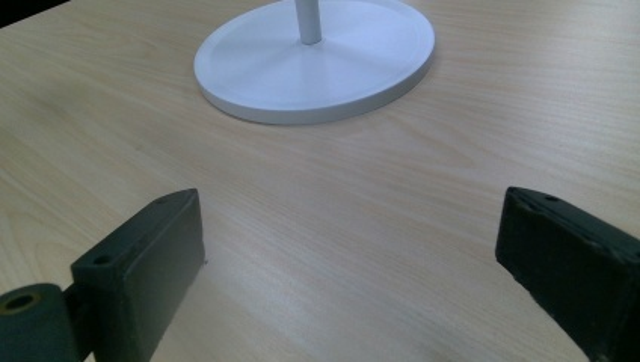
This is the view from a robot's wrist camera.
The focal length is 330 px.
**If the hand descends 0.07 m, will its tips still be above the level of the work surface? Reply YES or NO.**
NO

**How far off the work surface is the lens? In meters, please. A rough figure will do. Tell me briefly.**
It's 0.14 m up.

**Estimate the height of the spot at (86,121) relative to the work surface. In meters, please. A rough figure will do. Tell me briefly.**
It's 0.00 m up.

